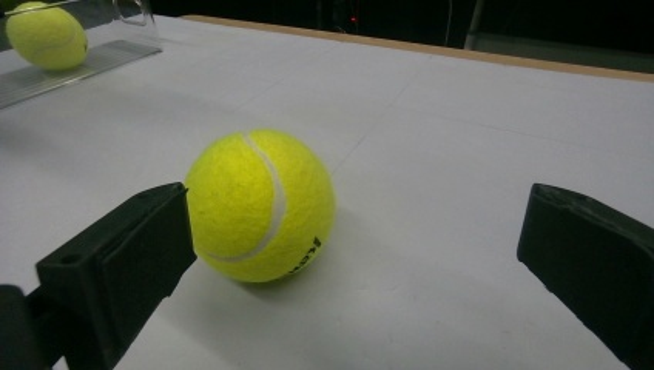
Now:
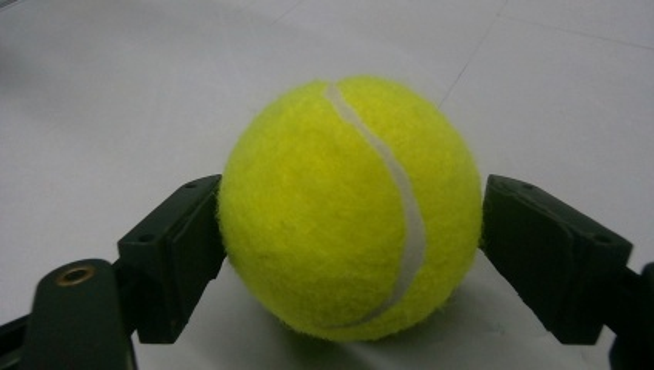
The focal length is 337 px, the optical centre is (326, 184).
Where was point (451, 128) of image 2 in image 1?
[309, 154]
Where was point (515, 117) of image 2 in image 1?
[392, 167]
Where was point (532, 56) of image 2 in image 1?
[409, 130]
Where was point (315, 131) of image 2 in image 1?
[234, 152]
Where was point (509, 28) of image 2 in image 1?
[396, 114]
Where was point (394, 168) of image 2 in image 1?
[271, 167]
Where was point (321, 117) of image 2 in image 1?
[238, 146]
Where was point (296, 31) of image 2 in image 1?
[249, 117]
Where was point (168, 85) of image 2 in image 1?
[151, 153]
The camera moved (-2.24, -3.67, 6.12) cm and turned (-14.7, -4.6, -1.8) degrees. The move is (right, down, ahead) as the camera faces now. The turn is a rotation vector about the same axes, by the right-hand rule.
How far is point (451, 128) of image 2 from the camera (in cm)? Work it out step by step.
Same point in image 1: (309, 154)
Lens distortion: small
Corrected for the turn = (309, 154) rotated by (14.7, 4.6, 1.8) degrees = (338, 63)
Parallax in x = 338 - 451 = -113 px
Pixels from centre = 338 - 326 = 12 px
Depth = (focal length * move right - pixels from centre * move ahead) / parallax = (337 * (-2.24) - 12 * 6.12) / (-113) = (-754.88 - 73.44) / (-113) = -828.32 / (-113) = 7.3 cm
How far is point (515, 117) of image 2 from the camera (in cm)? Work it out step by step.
Same point in image 1: (392, 167)
Lens distortion: small
Corrected for the turn = (392, 167) rotated by (14.7, 4.6, 1.8) degrees = (427, 79)
Parallax in x = 427 - 515 = -88 px
Pixels from centre = 427 - 326 = 101 px
Depth = (focal length * move right - pixels from centre * move ahead) / parallax = (337 * (-2.24) - 101 * 6.12) / (-88) = (-754.88 - 618.12) / (-88) = -1373 / (-88) = 15.6 cm
